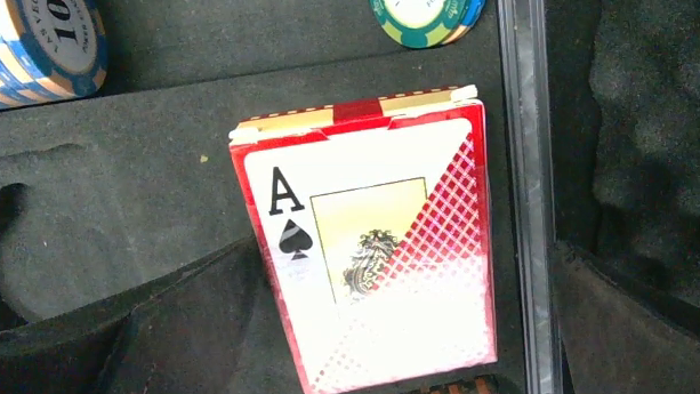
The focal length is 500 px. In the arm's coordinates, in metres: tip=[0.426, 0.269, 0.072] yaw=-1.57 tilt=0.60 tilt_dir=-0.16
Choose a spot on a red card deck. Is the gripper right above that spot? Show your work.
Red card deck: at (363, 169)
Spot straight below the gripper: (402, 251)
Offset right in the image ~ -0.011 m
Offset up in the image ~ 0.027 m
Image right, in the arm's axes = (cos(yaw), sin(yaw)) = (cos(-1.57), sin(-1.57)) = (0.001, -1.000)
Image up, in the arm's axes = (-sin(yaw), cos(yaw)) = (1.000, 0.001)
Move = offset right * image right + offset up * image up = -0.011 * (0.001, -1.000) + 0.027 * (1.000, 0.001) = (0.027, 0.011) m
Goal = tip + move = (0.426, 0.269) + (0.027, 0.011) = (0.453, 0.280) m
Distance to move = sqrt(0.027**2 + 0.011**2) = 0.029 m
Lined up (within 0.02 m)? 0.029 >= 0.02, so no
